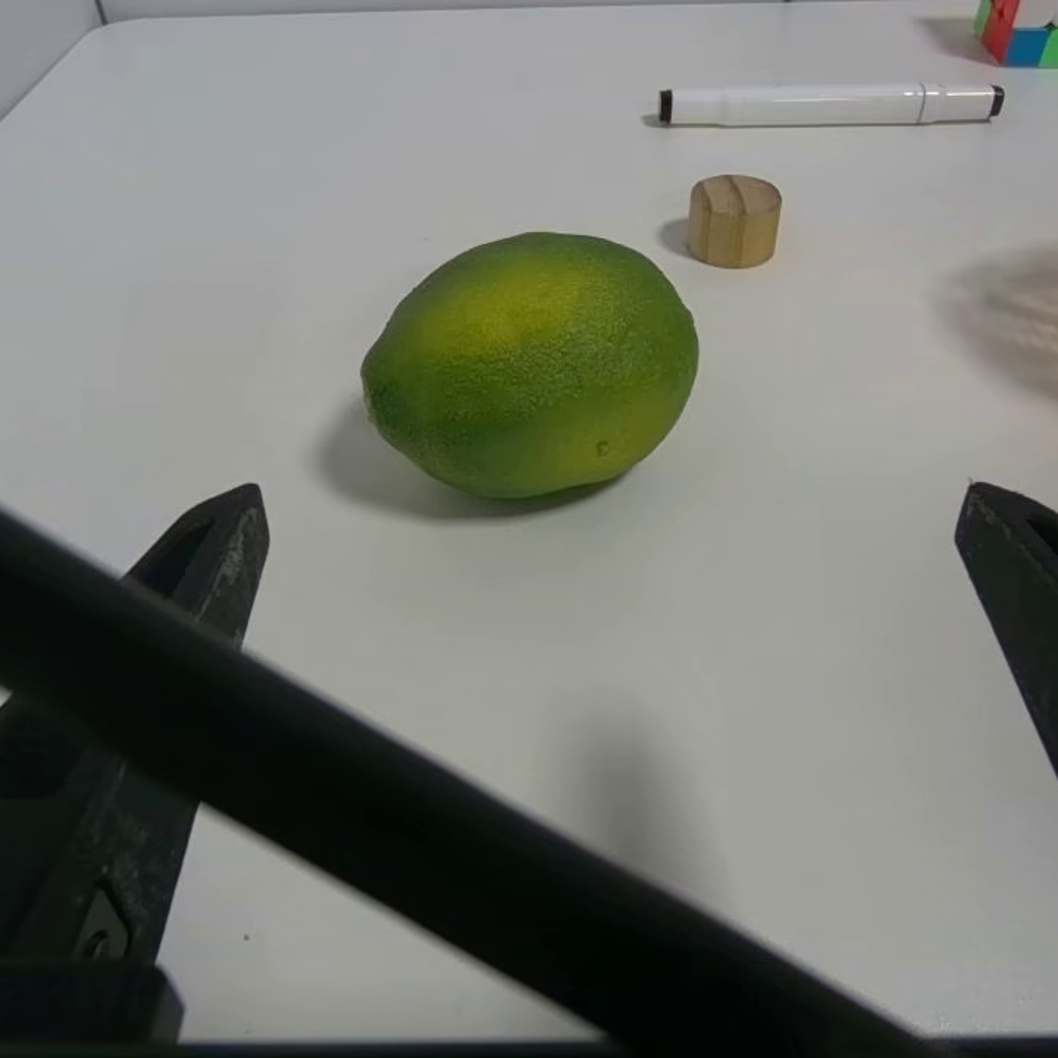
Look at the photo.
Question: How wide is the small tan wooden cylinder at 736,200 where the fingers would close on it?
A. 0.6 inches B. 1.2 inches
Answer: B

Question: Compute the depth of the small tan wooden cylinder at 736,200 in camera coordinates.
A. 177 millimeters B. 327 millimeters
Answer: B

